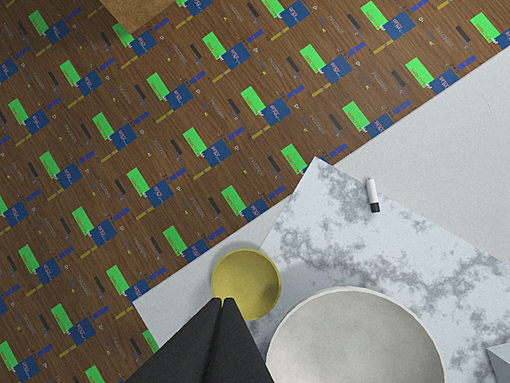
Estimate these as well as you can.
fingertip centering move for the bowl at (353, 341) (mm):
right 150, then down 140
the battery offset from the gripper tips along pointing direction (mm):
216
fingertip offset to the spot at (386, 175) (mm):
right 199, then up 76, then forward 226
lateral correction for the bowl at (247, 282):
right
